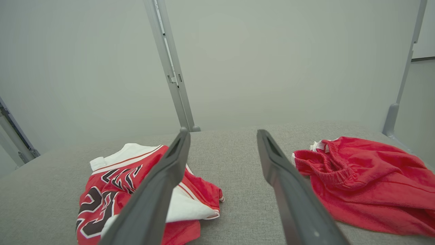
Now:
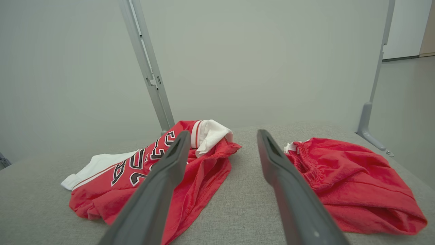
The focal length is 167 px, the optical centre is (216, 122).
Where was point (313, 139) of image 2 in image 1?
[342, 137]
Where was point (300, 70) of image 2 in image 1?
[323, 69]
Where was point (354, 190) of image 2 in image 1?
[389, 190]
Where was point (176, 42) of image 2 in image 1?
[198, 40]
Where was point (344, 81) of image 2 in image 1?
[370, 80]
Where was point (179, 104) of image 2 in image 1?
[198, 102]
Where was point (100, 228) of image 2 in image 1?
hidden
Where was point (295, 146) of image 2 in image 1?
[323, 144]
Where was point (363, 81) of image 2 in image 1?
[391, 81]
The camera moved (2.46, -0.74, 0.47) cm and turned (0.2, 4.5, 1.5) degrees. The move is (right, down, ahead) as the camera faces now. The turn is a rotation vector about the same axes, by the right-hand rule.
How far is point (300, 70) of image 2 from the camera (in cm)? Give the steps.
Match in image 1: (323, 69)
Lens distortion: small
With the camera's turn undone = (323, 69) rotated by (-0.2, -4.5, -1.5) degrees = (304, 70)
Disparity in x = 304 - 300 = 4 px, too small to triangulate
Depth by eye ≈ 72.7 cm
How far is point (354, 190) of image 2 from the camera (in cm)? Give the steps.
Match in image 1: (389, 190)
Lens distortion: too large to triangulate
Depth by eye ≈ 20.6 cm
